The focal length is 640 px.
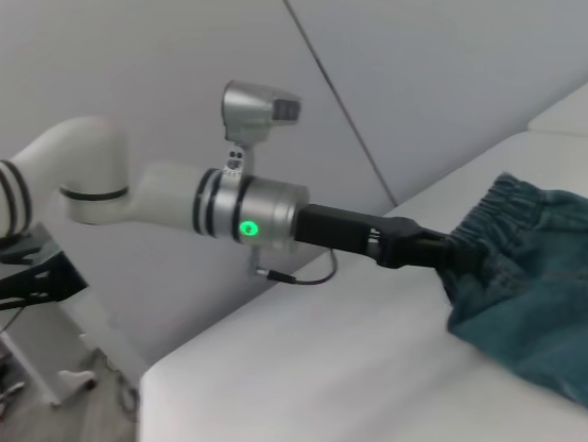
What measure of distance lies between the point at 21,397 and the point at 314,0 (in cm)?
314.9

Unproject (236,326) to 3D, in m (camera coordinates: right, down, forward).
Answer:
(-0.071, 0.131, 0.797)

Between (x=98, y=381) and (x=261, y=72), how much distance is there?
249.0cm

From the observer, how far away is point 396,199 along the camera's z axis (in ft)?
2.88

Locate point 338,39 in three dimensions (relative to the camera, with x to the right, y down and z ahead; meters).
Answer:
(0.055, -0.224, 0.796)

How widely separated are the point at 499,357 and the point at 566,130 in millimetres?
435

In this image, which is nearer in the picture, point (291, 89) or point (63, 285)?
point (291, 89)

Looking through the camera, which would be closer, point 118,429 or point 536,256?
point 536,256

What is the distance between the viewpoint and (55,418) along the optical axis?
2.83m

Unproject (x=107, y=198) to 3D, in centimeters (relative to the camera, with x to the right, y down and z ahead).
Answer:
(-14.4, -1.8, 50.6)

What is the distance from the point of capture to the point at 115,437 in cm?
230.4

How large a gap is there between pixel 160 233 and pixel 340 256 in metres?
0.23

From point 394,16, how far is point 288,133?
0.20 meters

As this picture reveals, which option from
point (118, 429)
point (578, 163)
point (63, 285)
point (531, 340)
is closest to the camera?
point (531, 340)

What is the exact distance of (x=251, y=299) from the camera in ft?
2.85

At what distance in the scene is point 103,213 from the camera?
1.669 feet

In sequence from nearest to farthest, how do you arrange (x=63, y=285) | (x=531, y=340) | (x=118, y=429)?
(x=531, y=340) < (x=63, y=285) < (x=118, y=429)

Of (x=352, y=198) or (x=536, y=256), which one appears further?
(x=352, y=198)

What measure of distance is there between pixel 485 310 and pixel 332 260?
1.079 ft

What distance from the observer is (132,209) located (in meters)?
0.52

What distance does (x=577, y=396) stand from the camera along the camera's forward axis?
378mm

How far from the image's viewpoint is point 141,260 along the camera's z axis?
832mm

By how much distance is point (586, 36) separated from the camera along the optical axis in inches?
34.15
